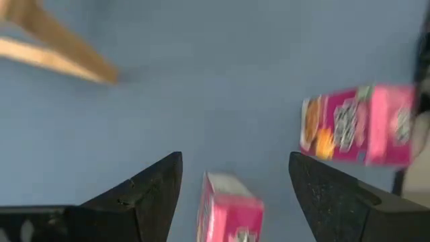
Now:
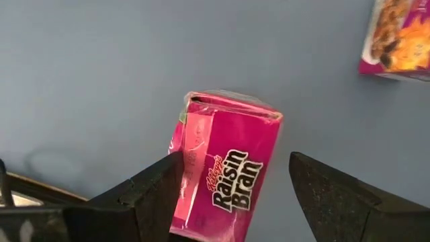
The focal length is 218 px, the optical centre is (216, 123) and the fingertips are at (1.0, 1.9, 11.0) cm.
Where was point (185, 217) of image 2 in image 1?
out of view
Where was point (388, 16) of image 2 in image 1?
[309, 123]
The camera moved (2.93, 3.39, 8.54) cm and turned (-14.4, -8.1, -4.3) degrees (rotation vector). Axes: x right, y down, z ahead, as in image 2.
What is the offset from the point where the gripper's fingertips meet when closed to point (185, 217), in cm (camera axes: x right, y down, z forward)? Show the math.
Same point in image 1: out of view, so can't triangulate
Depth ≈ 10.6 cm
Right of the camera = (x - centre x) · depth / focal length = (185 - 216) · 10.6 / 218 = -1.5 cm
Down from the camera = (y - centre y) · depth / focal length = (217 - 123) · 10.6 / 218 = 4.6 cm
From the fingertips = (right, down, depth) - fingertips = (-1.5, 4.6, 10.6) - (1.0, 1.9, 11.0) = (-2.5, 2.7, -0.4) cm
Between the fingers? no
